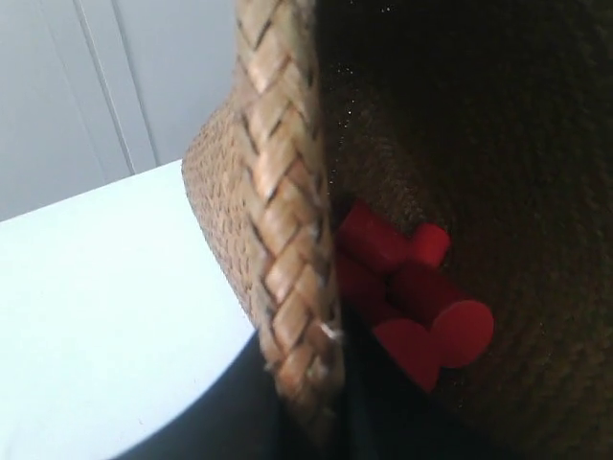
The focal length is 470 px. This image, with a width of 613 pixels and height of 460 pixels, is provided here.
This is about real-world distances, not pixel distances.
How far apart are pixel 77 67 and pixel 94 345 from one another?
0.341 m

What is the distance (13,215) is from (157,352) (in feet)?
1.039

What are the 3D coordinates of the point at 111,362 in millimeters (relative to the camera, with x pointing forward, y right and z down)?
(474, -193, 153)

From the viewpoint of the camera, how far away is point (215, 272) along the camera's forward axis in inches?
22.05

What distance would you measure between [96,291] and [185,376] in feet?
0.523

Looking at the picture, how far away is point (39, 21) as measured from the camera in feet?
1.823

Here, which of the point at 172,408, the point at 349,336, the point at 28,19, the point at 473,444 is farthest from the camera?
the point at 28,19

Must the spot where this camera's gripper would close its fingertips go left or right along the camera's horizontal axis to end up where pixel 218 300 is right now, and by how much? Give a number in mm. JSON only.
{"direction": "left", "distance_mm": 98}

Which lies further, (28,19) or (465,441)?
(28,19)

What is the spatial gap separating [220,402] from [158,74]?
641 millimetres

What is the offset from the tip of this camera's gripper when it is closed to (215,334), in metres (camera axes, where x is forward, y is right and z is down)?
(0.377, -0.096, 0.101)

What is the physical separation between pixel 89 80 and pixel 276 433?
64.0cm

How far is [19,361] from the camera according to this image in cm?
47.6

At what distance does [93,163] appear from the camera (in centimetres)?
66.9

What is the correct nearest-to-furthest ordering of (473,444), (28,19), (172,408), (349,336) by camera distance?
(473,444) < (349,336) < (172,408) < (28,19)

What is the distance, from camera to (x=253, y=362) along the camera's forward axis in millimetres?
86

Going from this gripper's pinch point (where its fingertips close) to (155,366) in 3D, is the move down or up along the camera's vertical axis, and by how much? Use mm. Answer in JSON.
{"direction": "down", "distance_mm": 124}

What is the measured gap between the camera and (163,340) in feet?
1.614

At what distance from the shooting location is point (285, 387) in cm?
7.8

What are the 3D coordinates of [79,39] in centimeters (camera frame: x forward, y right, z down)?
(58.2, -27.6, -20.6)

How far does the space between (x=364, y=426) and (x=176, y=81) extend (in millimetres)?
663

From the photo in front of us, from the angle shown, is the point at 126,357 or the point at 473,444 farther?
the point at 126,357

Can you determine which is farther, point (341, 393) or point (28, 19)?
point (28, 19)

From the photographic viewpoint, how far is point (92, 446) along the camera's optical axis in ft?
1.364

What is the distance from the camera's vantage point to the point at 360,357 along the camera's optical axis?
87 mm

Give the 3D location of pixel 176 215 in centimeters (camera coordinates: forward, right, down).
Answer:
(63.8, -17.3, 0.9)

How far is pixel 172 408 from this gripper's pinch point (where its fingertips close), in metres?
0.375
